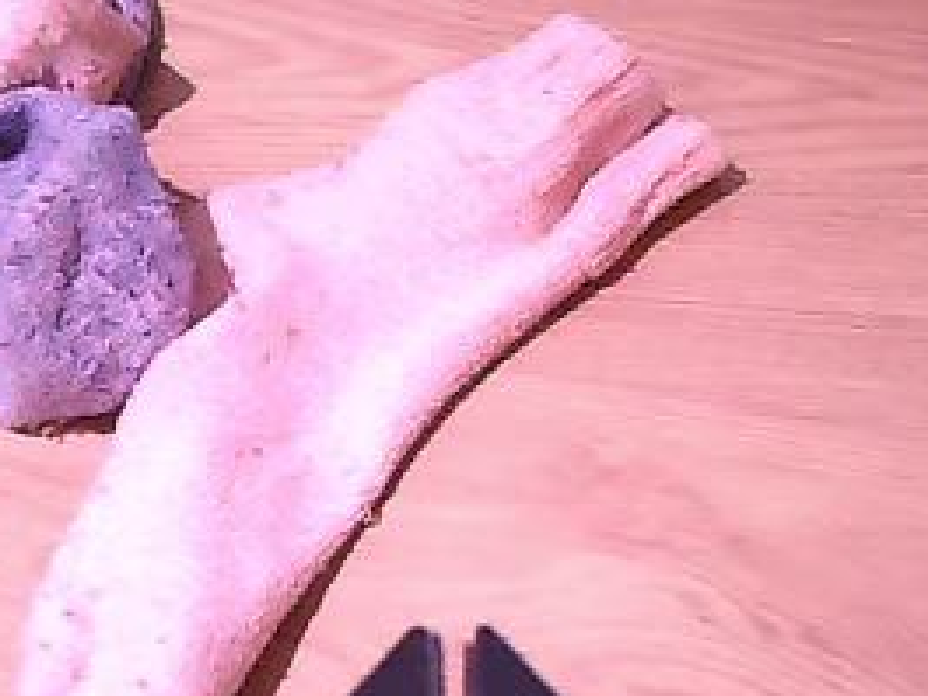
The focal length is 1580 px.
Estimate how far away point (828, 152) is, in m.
0.407
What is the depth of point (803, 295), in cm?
37.5
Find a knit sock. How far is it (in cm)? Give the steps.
Location: (390, 267)
Endpoints: (22, 678), (601, 31)
Size in the image = √((601 − 22)² + (678 − 31)²) = 868 px
True size ≈ 20.7 cm
Depth = focal length × true size ÷ size in the image = 1580 × 20.7 ÷ 868 = 37.7 cm
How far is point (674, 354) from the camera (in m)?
0.370
